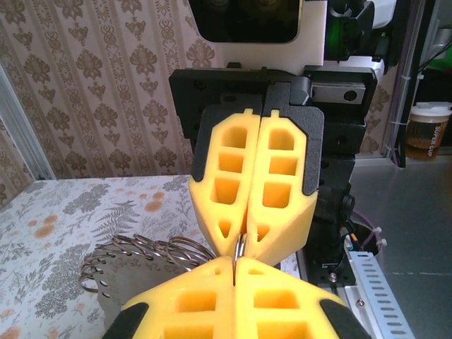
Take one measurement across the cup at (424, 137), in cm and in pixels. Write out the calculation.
Physical size ≈ 14.2 cm
Edge pixels: (419, 158), (433, 102)
Size in pixels = √((433 - 419)² + (158 - 102)²) = 58 px
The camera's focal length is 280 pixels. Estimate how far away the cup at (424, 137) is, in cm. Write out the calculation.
Distance = focal length × physical size / size in pixels = 280 × 14.2 / 58 = 68.6 cm
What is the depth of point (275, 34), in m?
0.12
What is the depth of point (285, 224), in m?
0.10
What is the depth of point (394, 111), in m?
0.67
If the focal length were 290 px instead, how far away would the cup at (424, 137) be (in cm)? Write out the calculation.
Distance = focal length × physical size / size in pixels = 290 × 14.2 / 58 = 71.0 cm
